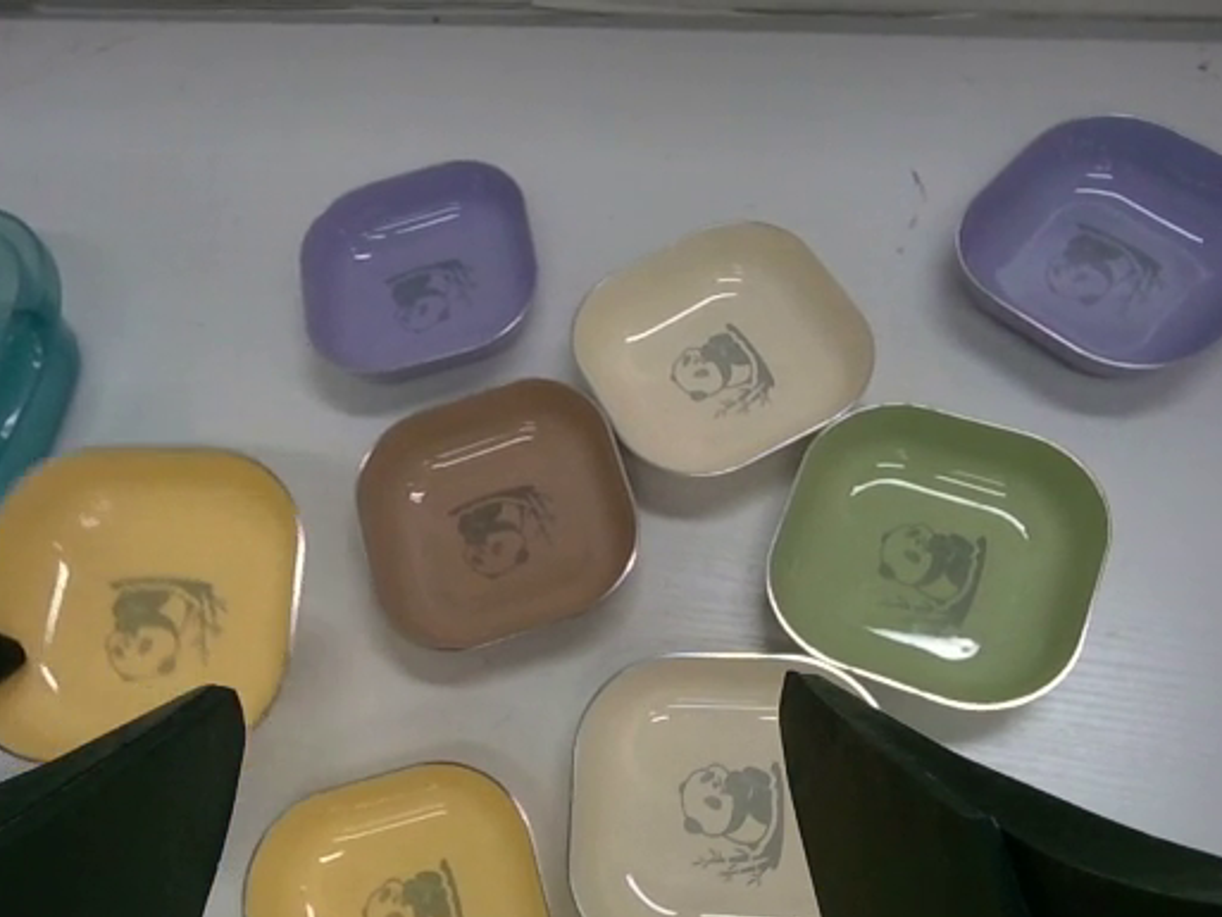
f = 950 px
When resizing the outline of the green plate at (944, 541) to match the panda drawing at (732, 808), would a scale factor below 1 be an error? No.
Suppose the length of the green plate at (944, 541) minus the length of the panda drawing came out below zero. Must something have gone wrong? Yes.
Would a person facing the camera need to reach to their left to get the green plate at (944, 541)? Yes.
